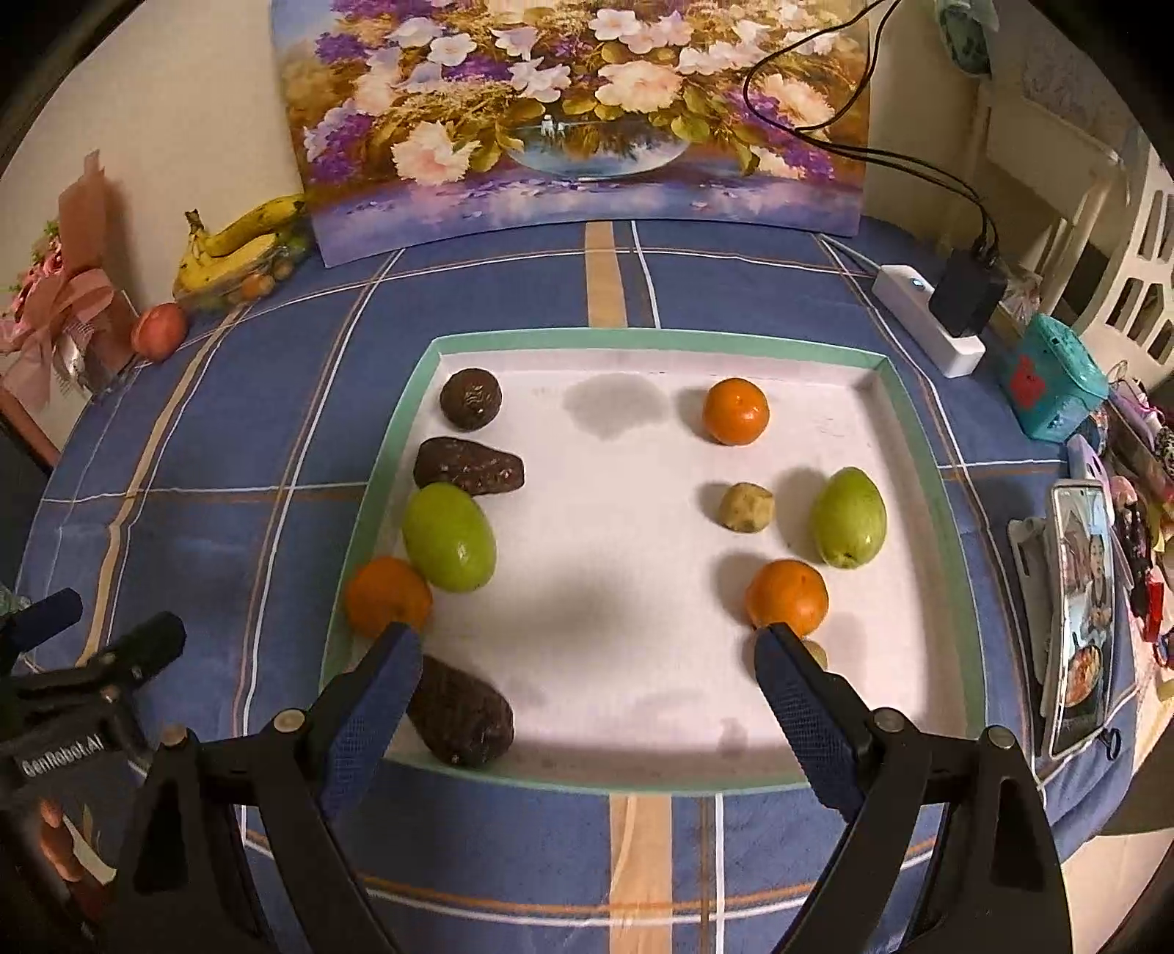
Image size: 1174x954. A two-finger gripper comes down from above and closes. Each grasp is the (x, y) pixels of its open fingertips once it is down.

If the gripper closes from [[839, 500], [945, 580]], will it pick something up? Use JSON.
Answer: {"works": false, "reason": "finger_hits_object"}

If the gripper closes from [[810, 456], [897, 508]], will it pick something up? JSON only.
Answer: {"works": false, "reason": "slips"}

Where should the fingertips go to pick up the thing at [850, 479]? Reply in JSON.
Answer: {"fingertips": [[784, 490], [891, 572]]}

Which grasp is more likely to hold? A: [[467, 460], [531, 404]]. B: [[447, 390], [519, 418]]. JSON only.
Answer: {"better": "B", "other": "slips"}

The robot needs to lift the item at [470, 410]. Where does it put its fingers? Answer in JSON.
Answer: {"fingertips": [[440, 435], [505, 385]]}

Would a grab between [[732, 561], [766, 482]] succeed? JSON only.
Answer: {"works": true}

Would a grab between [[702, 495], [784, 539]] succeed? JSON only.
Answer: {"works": true}

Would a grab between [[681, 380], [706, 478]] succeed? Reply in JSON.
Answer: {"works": false, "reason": "slips"}

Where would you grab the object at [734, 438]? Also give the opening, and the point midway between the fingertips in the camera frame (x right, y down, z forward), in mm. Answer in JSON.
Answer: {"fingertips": [[682, 408], [781, 442]], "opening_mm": 58, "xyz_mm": [80, -43, 234]}

